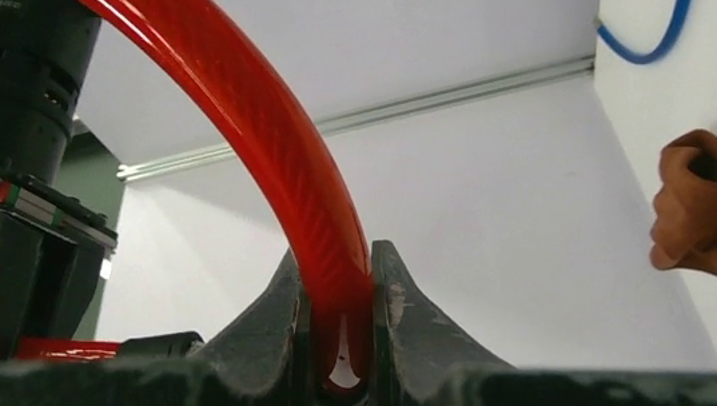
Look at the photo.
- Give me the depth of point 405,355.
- The camera is 3.1 inches from point 405,355.
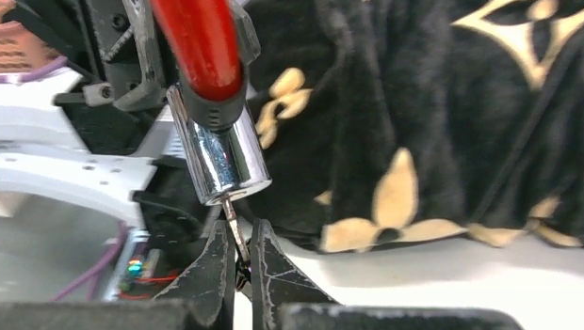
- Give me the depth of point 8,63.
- The camera is 25.2 inches from point 8,63.
